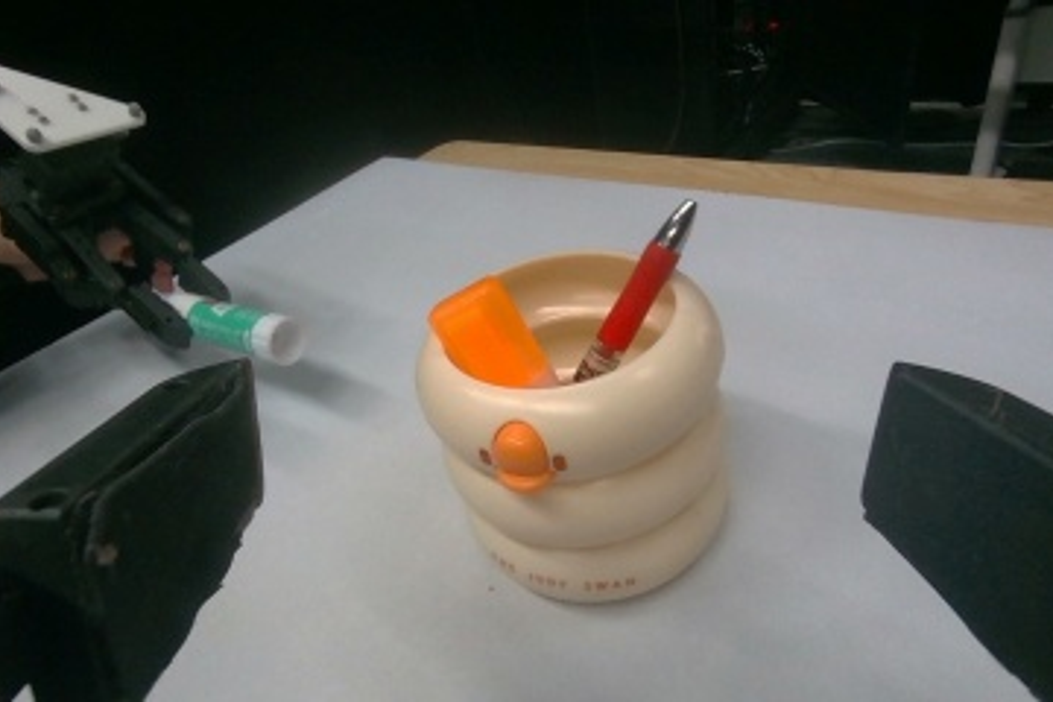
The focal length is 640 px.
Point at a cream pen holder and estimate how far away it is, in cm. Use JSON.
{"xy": [598, 536], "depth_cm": 19.7}
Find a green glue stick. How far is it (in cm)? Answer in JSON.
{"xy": [235, 329], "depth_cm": 32.6}
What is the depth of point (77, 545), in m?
0.056
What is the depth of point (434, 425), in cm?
20.3
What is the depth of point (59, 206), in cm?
35.4
